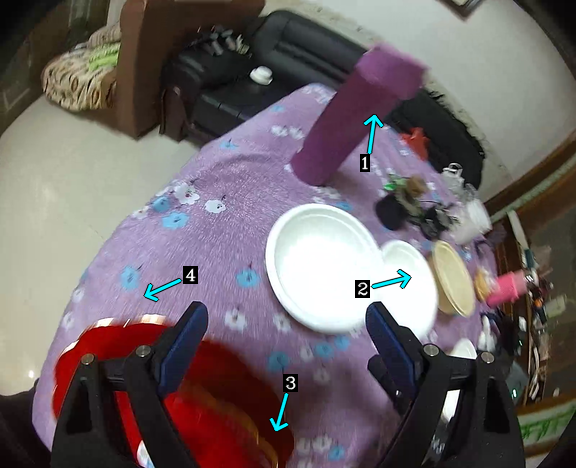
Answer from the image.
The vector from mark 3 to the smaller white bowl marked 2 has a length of 26.8 centimetres.
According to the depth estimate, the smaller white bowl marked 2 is 29.3 centimetres from the camera.
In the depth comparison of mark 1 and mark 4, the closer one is mark 4.
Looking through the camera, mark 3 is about 13.0 centimetres away.
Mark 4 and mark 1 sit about 29.6 centimetres from each other.
